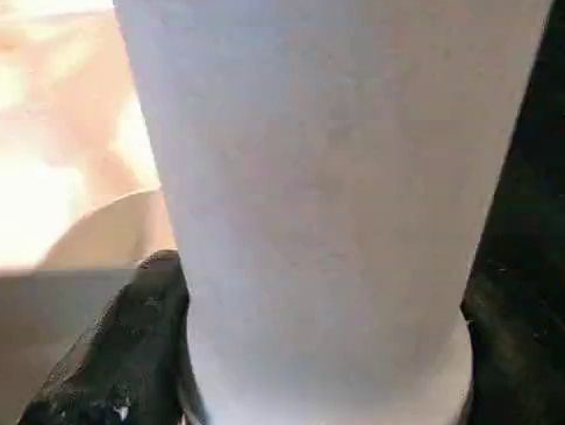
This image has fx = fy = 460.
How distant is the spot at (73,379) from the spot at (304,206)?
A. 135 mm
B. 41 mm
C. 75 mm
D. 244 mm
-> B. 41 mm
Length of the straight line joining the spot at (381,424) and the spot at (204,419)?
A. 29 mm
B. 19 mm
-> A. 29 mm
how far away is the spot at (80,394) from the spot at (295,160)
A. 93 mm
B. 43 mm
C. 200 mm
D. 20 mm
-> B. 43 mm
